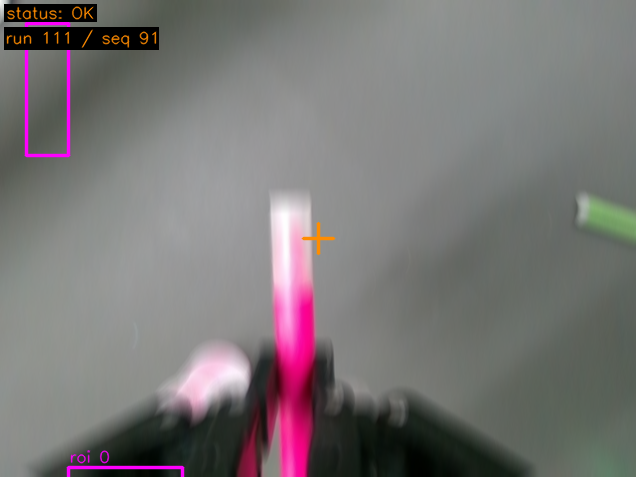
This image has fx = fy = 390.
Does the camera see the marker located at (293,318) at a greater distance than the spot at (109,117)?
no
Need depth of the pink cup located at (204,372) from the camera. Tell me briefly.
About 42.4 cm from the camera.
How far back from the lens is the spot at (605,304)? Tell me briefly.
47.0 cm from the camera.
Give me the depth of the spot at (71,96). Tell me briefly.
Roughly 44.0 cm from the viewpoint.
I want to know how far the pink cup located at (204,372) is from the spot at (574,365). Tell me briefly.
Roughly 45.0 cm.
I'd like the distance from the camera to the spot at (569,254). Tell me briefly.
Looks like 46.3 cm.
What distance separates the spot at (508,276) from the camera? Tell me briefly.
About 46.6 cm from the camera.
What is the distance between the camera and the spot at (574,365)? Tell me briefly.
Looks like 47.9 cm.
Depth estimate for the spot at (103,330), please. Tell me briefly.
47.0 cm from the camera.
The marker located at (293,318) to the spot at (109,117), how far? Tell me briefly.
Roughly 42.2 cm.
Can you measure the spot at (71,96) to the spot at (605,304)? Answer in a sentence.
My estimate is 68.4 cm.
